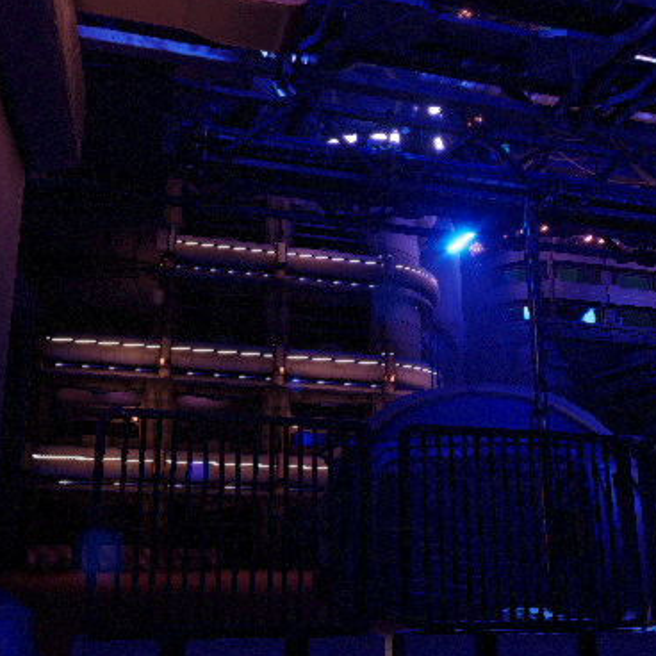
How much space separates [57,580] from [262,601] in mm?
7238

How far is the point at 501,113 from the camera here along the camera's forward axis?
1022cm

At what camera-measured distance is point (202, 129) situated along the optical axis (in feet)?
48.8

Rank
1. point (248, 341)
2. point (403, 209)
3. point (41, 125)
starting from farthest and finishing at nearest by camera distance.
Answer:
1. point (248, 341)
2. point (403, 209)
3. point (41, 125)

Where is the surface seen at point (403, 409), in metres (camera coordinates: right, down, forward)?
(1.69, 1.96, 13.40)

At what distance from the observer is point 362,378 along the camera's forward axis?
25.5m

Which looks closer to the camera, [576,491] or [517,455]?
[517,455]

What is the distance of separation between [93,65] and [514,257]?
3999 cm

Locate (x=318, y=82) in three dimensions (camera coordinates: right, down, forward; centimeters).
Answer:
(-23, -356, 931)

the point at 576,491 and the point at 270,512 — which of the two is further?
the point at 576,491

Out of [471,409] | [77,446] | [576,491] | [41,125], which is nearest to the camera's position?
[41,125]

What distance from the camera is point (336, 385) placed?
2512 cm

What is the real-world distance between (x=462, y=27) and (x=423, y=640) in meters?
7.82

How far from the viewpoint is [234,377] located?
78.3 feet

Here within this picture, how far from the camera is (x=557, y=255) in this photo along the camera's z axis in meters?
46.3

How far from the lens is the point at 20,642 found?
521 cm

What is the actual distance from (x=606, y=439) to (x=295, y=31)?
4.68 m

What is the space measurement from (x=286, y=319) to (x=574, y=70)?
17753 millimetres

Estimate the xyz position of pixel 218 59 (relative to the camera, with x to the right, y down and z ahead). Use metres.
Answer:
(-1.64, -3.75, 8.77)

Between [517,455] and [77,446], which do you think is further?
[77,446]

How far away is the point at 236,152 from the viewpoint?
50.3ft

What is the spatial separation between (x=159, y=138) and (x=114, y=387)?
42.8 ft

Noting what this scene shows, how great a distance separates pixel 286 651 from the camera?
4.26 metres
